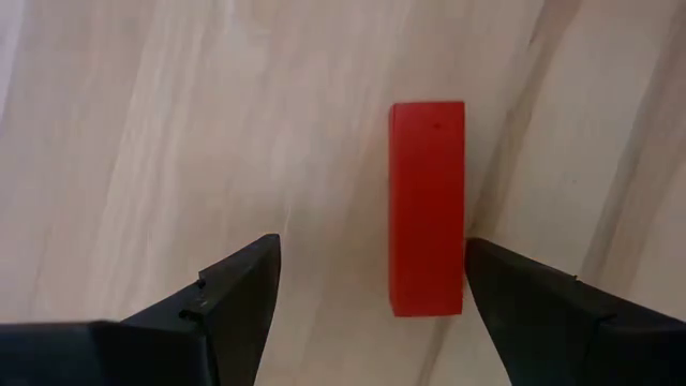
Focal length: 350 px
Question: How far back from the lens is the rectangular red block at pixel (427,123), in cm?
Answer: 11.8 centimetres

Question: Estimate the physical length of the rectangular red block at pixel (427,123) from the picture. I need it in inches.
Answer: 2.9 inches

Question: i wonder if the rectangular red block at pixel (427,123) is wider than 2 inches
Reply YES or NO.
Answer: NO

